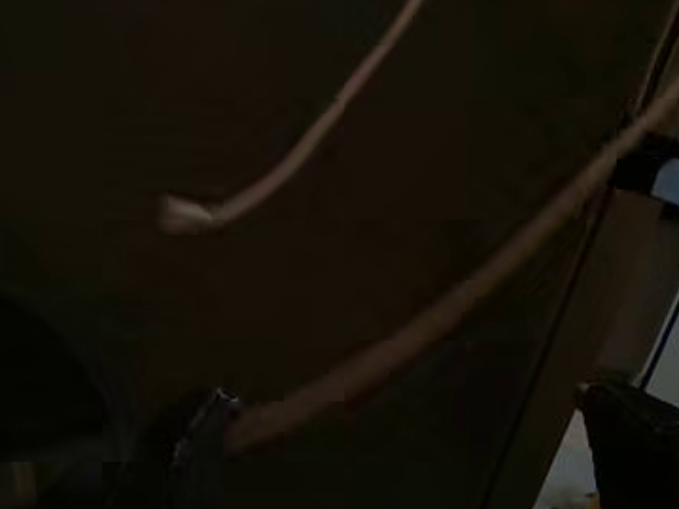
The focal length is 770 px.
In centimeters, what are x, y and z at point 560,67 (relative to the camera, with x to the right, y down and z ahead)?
(16.2, -13.6, 56.6)

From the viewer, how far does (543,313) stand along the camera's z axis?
62.2 centimetres

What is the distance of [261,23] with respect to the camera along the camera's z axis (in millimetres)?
542

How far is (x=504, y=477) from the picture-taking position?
0.66 metres

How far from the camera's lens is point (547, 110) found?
57.4 centimetres

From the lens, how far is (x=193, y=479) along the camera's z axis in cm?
8.2

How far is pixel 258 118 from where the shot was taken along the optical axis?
0.56 metres

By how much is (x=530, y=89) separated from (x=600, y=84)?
5.4 centimetres

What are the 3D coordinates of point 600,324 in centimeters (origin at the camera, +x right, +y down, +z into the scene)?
(21.8, 5.8, 63.2)

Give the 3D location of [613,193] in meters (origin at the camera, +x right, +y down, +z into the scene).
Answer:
(0.214, -0.047, 0.597)

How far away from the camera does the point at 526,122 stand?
57.4 cm

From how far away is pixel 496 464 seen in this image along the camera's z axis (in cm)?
65.5

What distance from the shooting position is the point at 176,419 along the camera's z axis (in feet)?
0.29
